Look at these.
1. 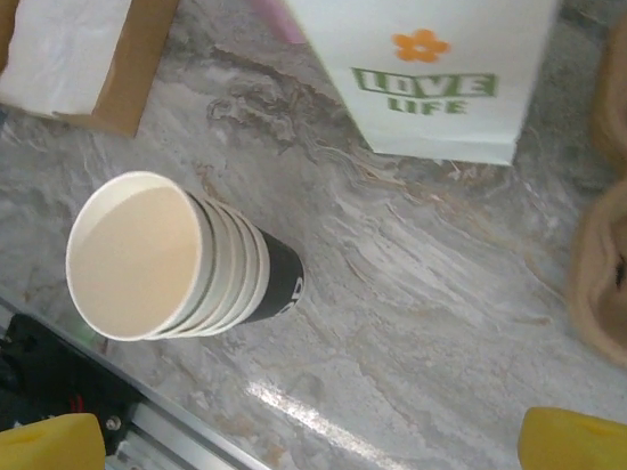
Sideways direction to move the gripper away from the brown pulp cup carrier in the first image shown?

left

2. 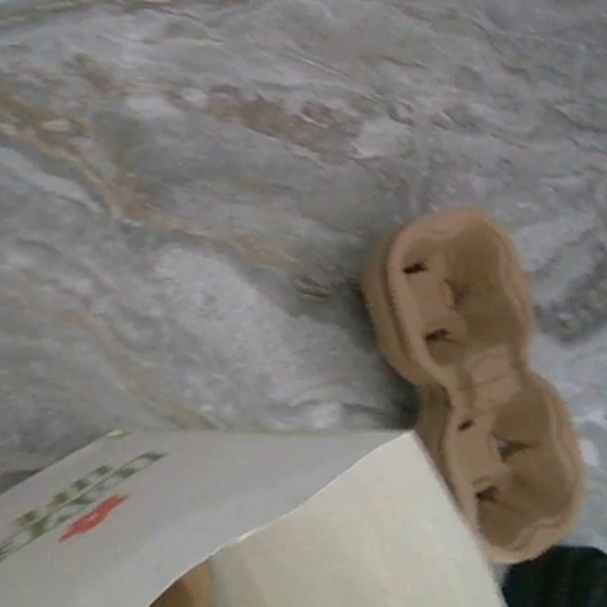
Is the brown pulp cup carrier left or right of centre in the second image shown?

right

